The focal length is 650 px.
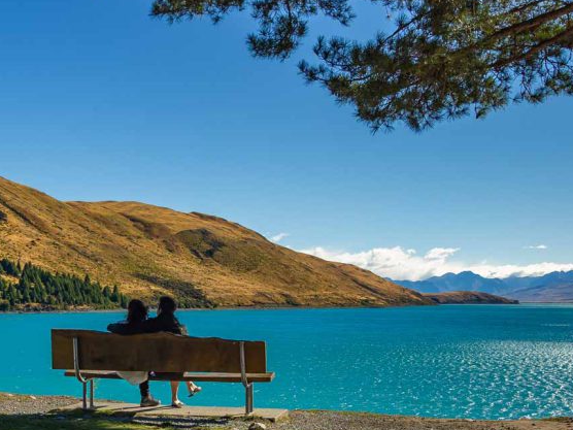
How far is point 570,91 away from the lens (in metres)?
9.09

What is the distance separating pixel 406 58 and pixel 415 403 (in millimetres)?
11699

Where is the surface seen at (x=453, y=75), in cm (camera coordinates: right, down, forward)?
(213, -175, 824)

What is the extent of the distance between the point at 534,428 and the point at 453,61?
4363 millimetres

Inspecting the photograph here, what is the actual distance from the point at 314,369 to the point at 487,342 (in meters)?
22.5

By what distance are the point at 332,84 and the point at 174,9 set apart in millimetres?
2189

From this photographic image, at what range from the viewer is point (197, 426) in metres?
7.03

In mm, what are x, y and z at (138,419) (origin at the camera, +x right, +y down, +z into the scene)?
(-1699, 2357, 7476)

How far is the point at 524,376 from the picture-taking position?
2321cm

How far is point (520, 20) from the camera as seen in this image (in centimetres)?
876

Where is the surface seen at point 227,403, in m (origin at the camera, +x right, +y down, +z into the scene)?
(-1.43, 4.59, 15.71)

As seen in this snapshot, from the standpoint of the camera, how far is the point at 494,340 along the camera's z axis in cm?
4660

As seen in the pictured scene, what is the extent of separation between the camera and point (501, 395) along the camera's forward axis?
18.3 meters

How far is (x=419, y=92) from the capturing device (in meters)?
8.54

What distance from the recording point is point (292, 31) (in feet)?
27.6

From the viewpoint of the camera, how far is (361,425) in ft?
25.4

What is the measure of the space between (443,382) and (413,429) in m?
15.1
